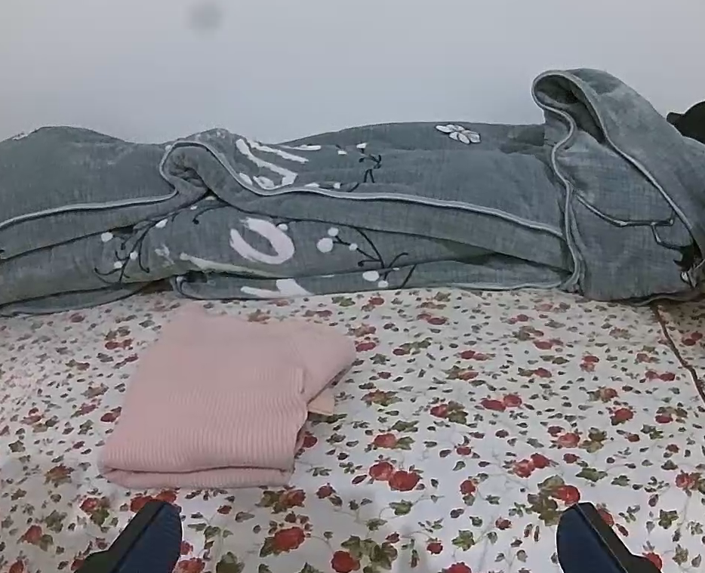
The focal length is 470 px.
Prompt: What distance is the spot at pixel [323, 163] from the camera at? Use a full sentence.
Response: The spot at pixel [323, 163] sits 76.8 cm from the camera.

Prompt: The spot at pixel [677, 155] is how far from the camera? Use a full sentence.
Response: The spot at pixel [677, 155] is at a depth of 56.2 cm.

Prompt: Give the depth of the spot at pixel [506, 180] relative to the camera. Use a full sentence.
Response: The spot at pixel [506, 180] has a depth from the camera of 66.2 cm.

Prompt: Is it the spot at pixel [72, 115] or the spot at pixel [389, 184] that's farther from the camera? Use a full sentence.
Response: Between the spot at pixel [72, 115] and the spot at pixel [389, 184], the greater distance from the camera belongs to the spot at pixel [72, 115].

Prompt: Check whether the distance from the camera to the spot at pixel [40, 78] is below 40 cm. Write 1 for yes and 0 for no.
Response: 0

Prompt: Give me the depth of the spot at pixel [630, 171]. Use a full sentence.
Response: The range from the camera to the spot at pixel [630, 171] is 58.7 cm.

